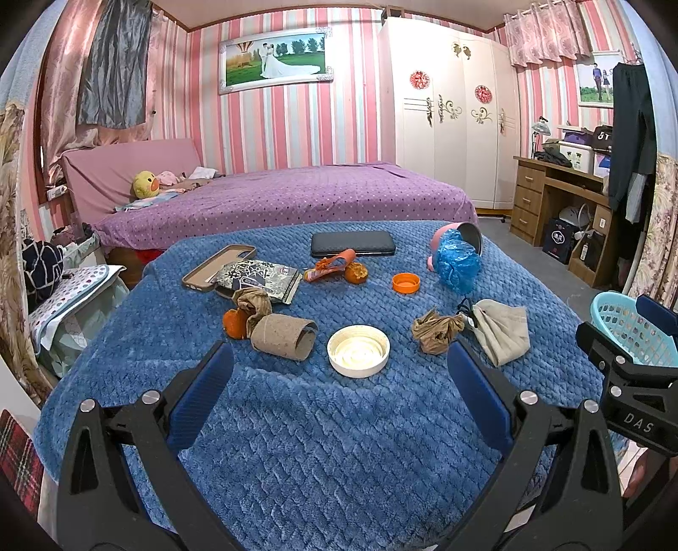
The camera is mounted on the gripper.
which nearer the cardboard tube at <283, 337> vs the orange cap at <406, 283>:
The cardboard tube.
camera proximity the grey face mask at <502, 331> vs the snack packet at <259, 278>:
The grey face mask.
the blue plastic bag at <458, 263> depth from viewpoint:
32.9 centimetres.
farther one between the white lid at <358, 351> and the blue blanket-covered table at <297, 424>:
The white lid.
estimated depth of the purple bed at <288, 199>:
110.5 centimetres.
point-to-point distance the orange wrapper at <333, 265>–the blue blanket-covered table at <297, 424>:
23.1 centimetres.
